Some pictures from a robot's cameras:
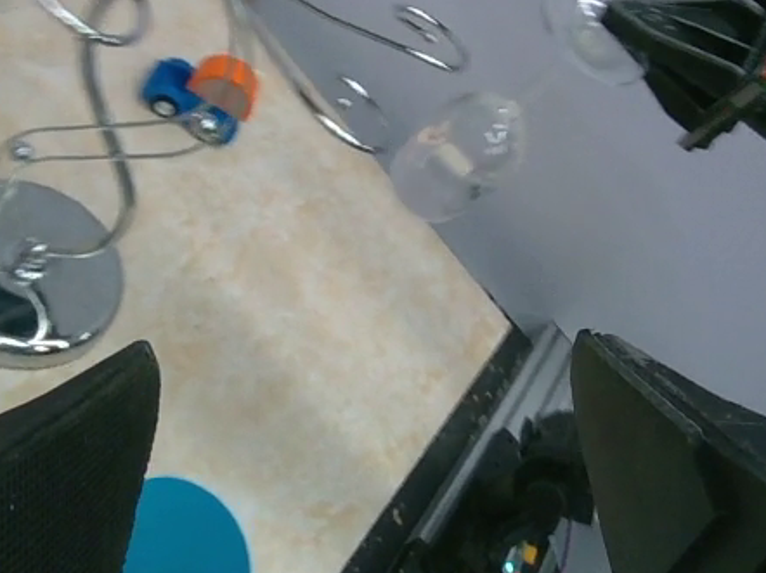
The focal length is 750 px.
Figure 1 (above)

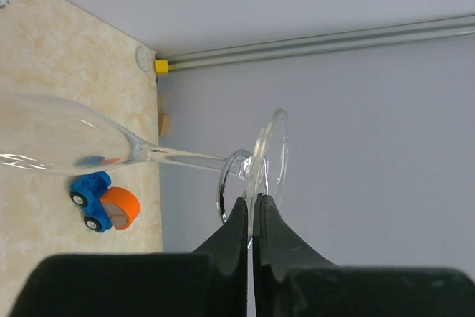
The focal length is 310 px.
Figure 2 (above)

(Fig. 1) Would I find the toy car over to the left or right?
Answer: Left
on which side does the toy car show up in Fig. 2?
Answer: Left
